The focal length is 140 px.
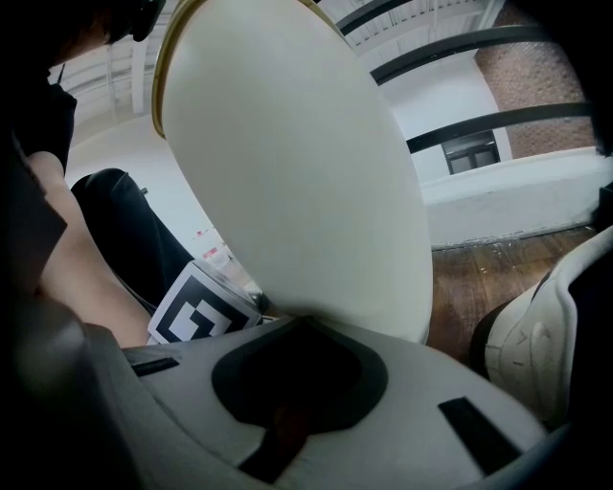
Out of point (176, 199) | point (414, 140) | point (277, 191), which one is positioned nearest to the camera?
point (277, 191)

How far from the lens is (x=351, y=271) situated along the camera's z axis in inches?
2.88

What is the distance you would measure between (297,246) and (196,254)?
2149 millimetres

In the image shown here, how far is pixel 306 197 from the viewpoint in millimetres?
62

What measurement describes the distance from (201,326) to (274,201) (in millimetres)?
93

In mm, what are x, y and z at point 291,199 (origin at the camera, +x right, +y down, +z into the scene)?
(-7, -19, 63)

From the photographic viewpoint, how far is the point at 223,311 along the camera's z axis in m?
0.083

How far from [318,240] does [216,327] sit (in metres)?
0.087

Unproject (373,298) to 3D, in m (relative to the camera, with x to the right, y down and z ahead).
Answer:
(0.039, 0.033, 0.077)

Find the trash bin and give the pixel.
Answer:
[306, 171]

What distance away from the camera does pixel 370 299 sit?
7.8 centimetres

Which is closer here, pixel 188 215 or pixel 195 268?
pixel 195 268

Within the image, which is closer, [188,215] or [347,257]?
[347,257]

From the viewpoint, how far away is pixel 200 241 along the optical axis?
1.705 meters

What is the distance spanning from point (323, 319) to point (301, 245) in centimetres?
6.7

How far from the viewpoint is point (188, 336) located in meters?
0.071

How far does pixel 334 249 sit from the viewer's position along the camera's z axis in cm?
7.0

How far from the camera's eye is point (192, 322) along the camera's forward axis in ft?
0.245
